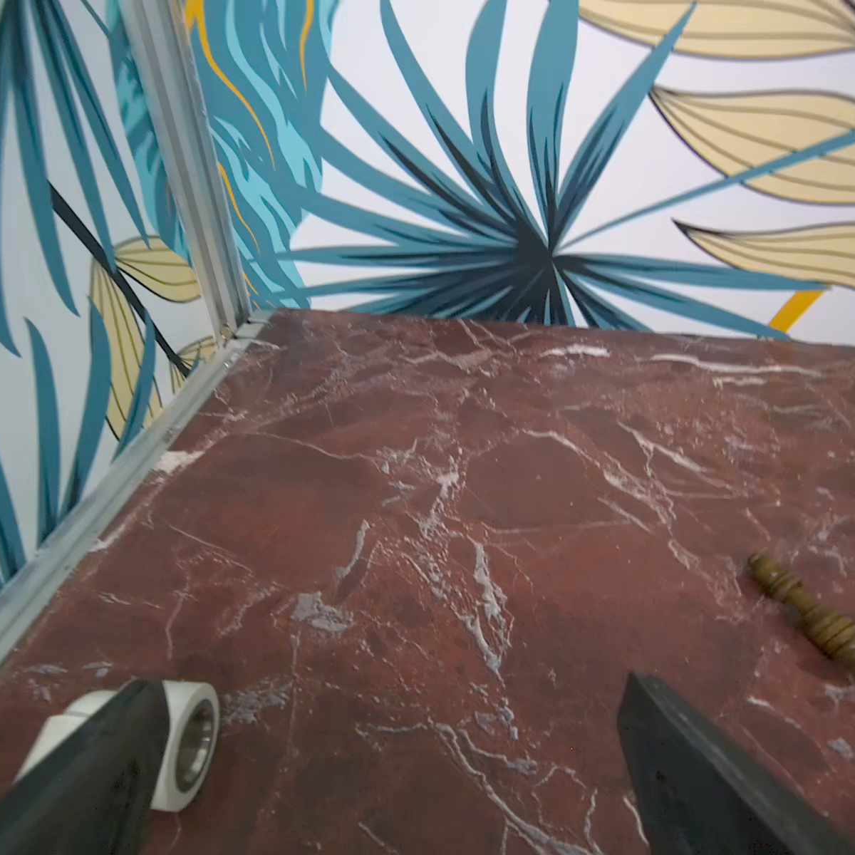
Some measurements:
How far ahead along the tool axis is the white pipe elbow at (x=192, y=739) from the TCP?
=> About 5.1cm, forward only.
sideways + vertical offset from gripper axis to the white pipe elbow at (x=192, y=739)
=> Shift 7.7cm to the left and 9.6cm down.
